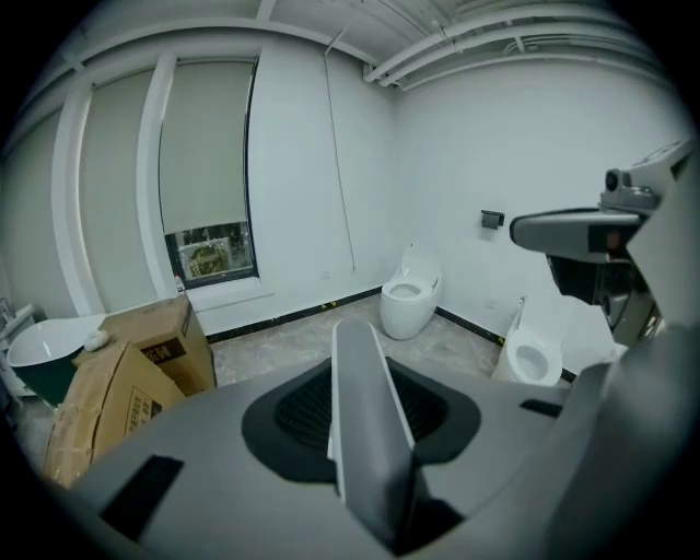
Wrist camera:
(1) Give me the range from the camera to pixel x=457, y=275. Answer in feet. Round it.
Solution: 5 ft
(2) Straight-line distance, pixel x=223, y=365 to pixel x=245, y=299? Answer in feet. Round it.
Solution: 2 ft
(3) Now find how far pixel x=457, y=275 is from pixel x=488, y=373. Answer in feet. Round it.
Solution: 3 ft
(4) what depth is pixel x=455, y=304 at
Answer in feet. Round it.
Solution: 5 ft
